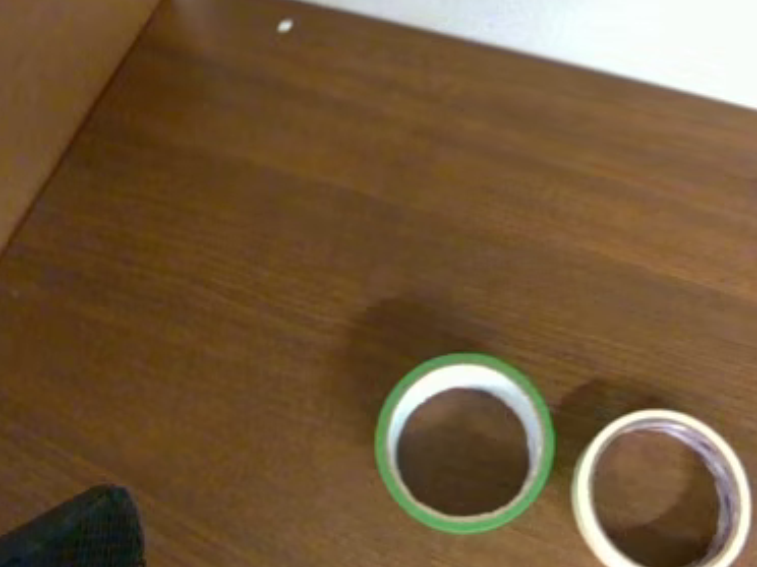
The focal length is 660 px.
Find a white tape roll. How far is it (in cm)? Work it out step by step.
Pixel: (652, 421)
Edges: (572, 499), (749, 499)
Size in pixels = 749 - 572 = 177 px
Actual size ≈ 9.3 cm
Depth = focal length · actual size / size in pixels = 660 · 9.3 / 177 = 34.7 cm
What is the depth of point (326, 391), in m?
0.395
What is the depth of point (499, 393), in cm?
39.0
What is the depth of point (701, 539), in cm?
36.3
